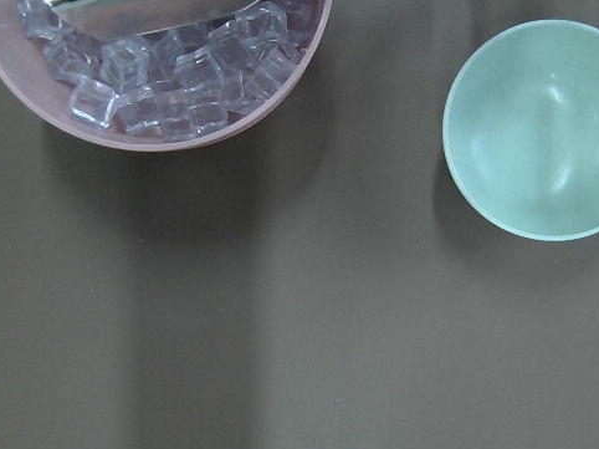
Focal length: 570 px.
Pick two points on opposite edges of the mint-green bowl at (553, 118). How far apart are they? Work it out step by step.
True size: about 13.5 cm
Edge pixels: (554, 20), (554, 240)
Apparent size = 240 - 20 = 220 px
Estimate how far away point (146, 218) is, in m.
0.403
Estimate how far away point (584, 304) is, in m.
0.407
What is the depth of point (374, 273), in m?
0.405
